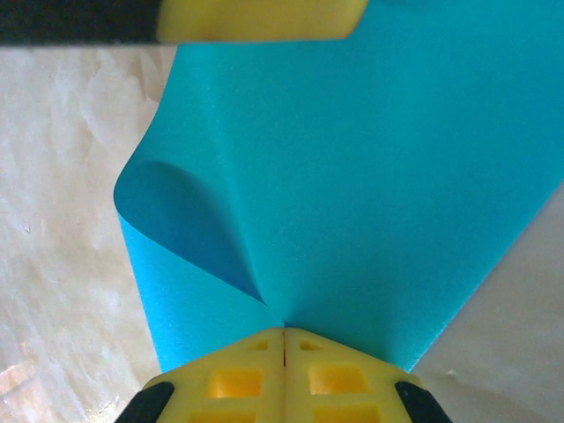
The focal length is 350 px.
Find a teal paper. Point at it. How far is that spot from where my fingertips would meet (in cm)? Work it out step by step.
Where the fingertips would meet: at (284, 346), depth ≈ 9.3 cm
Teal paper: at (331, 189), depth ≈ 8.0 cm
Forward = object depth − fingertip depth = 8.0 − 9.3 = -1.3 cm
Right of the fingertips ≈ 1.1 cm
Down from the fingertips ≈ -4.1 cm
Distance = √(forward² + right² + down²) = √((-1.3)² + 1.1² + (-4.1)²) = 4.4 cm
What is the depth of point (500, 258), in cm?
6.5
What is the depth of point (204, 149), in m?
0.099
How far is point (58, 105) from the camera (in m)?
0.139
